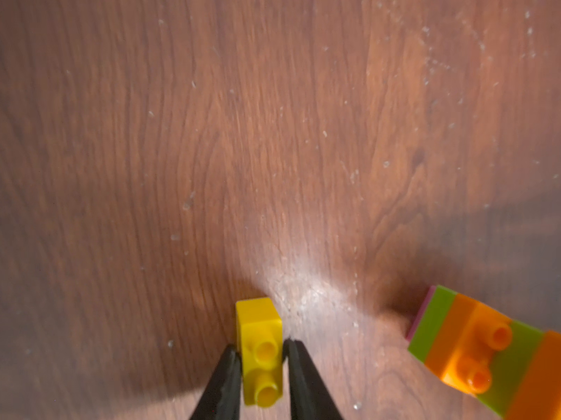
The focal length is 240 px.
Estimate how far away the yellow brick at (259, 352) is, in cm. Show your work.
Actual span ~ 1.5 cm
Opposite edges: (240, 353), (282, 352)
Span in the image = sqrt((282 - 240)**2 + (353 - 352)**2) = 42 px
Distance = focal length * actual span / span in the image = 240 * 1.5 / 42 = 8.6 cm
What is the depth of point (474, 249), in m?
0.131
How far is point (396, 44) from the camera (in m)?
0.106
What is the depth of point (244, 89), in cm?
9.4
